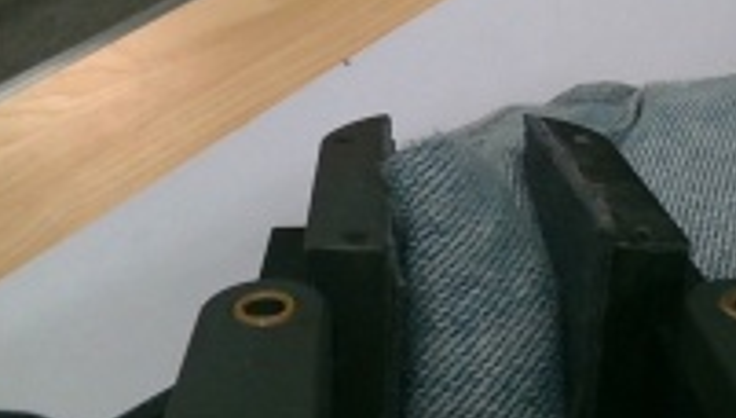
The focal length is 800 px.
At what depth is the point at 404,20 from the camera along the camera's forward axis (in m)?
0.414

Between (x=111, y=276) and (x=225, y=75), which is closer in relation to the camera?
(x=111, y=276)

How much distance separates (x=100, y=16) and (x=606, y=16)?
117.3 centimetres

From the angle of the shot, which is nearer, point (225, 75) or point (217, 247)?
point (217, 247)

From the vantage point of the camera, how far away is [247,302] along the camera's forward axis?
7.5 cm

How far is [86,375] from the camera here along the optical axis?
0.276 meters

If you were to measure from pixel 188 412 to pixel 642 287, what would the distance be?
0.044 m

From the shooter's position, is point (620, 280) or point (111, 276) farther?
point (111, 276)

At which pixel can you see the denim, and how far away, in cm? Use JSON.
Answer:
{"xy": [463, 265], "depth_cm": 9.4}

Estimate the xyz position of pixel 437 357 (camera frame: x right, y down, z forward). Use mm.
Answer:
(8, 16, 88)

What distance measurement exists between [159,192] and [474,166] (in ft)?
0.781

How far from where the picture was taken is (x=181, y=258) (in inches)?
11.97

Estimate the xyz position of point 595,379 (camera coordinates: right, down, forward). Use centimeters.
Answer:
(2.3, 1.7, 8.1)

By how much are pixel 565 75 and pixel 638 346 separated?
0.995 ft

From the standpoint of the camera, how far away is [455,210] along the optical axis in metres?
0.098

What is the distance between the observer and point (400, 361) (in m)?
0.087

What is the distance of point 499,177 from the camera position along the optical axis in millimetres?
108

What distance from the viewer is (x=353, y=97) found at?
35.4 centimetres
